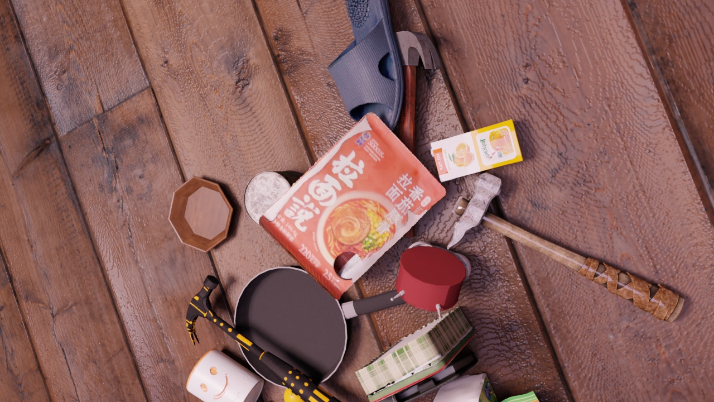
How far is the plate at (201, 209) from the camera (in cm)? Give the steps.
Edges: (201, 178), (202, 251)
Real span across the view ~ 12.9 cm
Span in the image = sqrt((202 - 201)**2 + (251 - 178)**2) = 73 px
Focal length ~ 510 px
Distance from the camera = focal length * real span / span in the image = 510 * 12.9 / 73 = 90.1 cm
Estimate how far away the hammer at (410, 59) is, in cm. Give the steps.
Edges: (412, 31), (413, 152)
Real span across the view ~ 17.7 cm
Span in the image = sqrt((413 - 412)**2 + (152 - 31)**2) = 121 px
Distance from the camera = focal length * real span / span in the image = 510 * 17.7 / 121 = 74.6 cm
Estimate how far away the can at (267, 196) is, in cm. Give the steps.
Edges: (299, 172), (254, 222)
Real span across the view ~ 10.8 cm
Span in the image = sqrt((299 - 254)**2 + (222 - 172)**2) = 67 px
Distance from the camera = focal length * real span / span in the image = 510 * 10.8 / 67 = 82.2 cm
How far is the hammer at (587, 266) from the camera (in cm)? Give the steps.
Edges: (456, 221), (684, 299)
Real span across the view ~ 33.1 cm
Span in the image = sqrt((684 - 456)**2 + (299 - 221)**2) = 241 px
Distance from the camera = focal length * real span / span in the image = 510 * 33.1 / 241 = 70.0 cm
